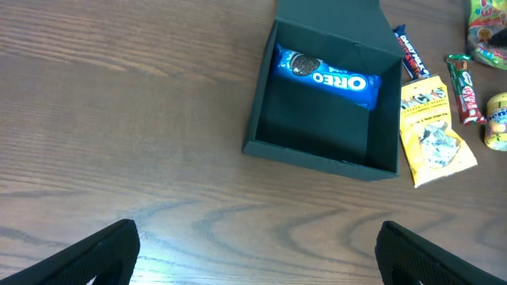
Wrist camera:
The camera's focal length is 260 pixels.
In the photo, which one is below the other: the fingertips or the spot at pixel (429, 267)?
the spot at pixel (429, 267)
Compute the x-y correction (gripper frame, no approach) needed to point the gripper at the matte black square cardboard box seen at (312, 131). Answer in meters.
right by 0.090 m, down by 0.092 m
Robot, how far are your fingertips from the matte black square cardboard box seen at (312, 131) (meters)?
0.329 m
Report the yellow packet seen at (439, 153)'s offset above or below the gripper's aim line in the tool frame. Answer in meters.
down by 0.120 m
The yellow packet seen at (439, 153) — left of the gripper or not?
nope
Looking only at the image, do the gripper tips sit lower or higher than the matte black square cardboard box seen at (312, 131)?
lower
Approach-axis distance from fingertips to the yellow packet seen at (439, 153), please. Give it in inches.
11.1 in
